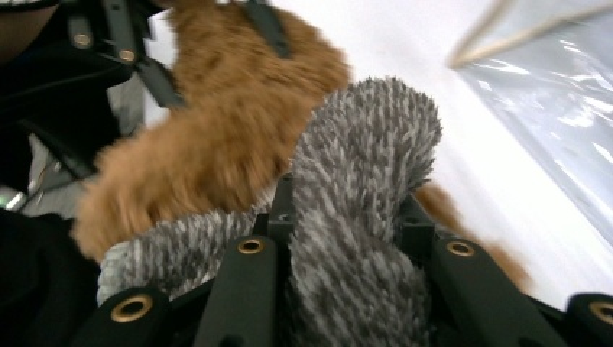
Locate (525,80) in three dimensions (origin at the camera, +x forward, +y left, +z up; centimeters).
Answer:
(27.1, -19.0, 8.1)

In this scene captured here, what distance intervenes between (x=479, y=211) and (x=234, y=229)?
0.607ft

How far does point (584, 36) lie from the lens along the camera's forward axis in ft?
0.933

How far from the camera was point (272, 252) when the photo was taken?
0.231 ft

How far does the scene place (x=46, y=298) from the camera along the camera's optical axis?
0.255m

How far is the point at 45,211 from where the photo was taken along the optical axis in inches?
44.38

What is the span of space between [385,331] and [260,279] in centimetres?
2.7

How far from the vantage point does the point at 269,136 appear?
15.6cm

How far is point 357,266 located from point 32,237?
34.3cm

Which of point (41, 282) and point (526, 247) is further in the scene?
point (41, 282)

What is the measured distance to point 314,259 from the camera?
0.069 meters

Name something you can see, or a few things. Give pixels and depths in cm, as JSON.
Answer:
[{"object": "teddy bear", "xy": [224, 145], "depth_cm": 14.9}, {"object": "grey fuzzy cloth", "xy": [362, 158], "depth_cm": 8.5}]

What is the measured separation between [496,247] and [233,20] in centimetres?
21.9

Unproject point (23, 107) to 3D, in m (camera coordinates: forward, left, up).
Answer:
(0.334, 0.302, 0.070)

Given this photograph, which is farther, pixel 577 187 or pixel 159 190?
pixel 577 187

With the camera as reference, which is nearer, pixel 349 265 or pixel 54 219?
pixel 349 265

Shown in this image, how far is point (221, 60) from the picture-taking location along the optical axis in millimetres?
179

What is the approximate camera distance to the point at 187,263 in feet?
0.298
